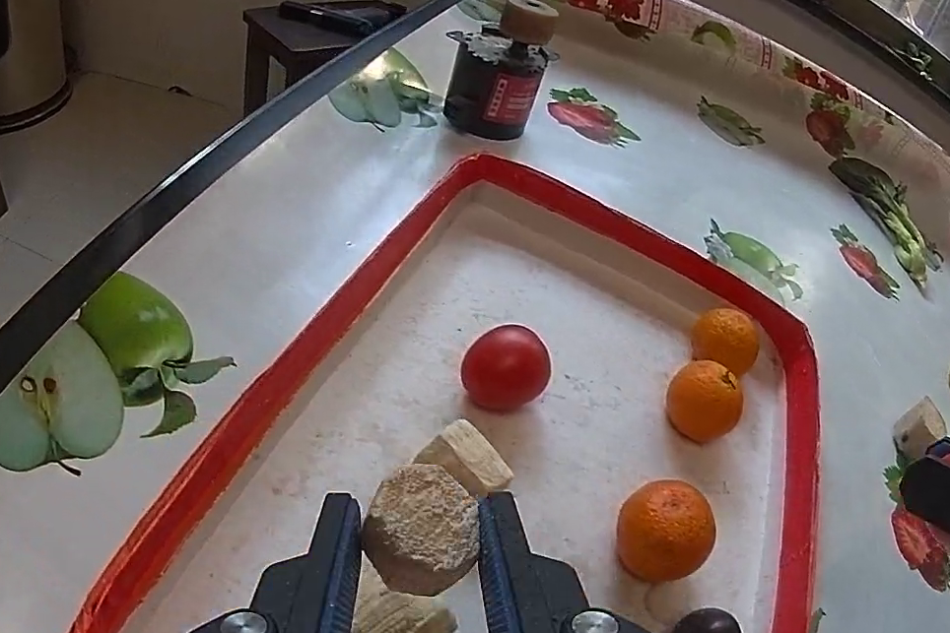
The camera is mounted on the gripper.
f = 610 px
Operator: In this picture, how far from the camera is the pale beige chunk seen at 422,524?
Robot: 115 mm
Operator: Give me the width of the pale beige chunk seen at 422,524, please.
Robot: 24 mm
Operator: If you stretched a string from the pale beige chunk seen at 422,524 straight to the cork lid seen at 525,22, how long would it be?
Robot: 316 mm
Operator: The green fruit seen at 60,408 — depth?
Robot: 183 mm
